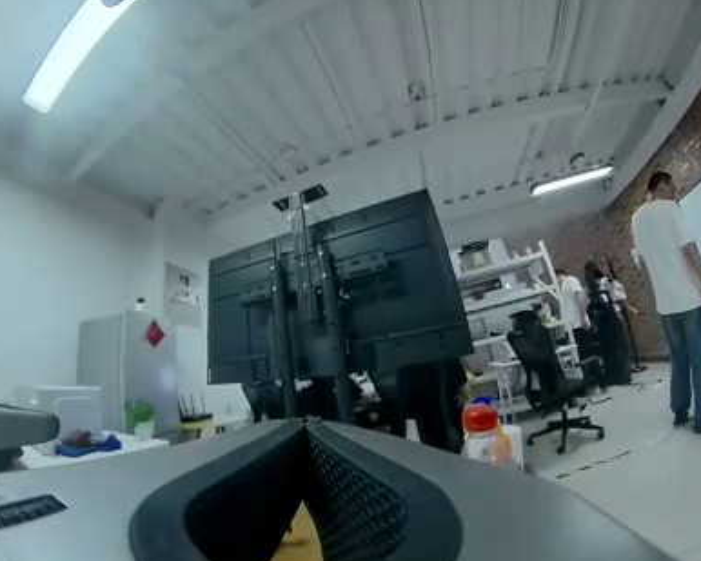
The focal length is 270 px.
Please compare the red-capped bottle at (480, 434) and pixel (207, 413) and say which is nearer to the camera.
red-capped bottle at (480, 434)
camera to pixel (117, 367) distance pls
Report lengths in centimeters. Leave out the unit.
131
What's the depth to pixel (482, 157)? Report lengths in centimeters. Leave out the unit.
306
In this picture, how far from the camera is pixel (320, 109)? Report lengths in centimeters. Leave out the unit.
207
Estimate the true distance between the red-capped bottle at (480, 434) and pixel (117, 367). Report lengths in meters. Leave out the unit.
1.94
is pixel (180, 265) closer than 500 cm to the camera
yes
